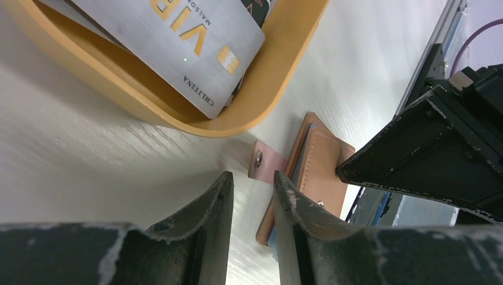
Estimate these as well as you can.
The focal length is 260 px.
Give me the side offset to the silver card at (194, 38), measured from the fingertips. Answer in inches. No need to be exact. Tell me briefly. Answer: Measured sideways from the fingers, the position of the silver card at (194, 38) is 1in left.
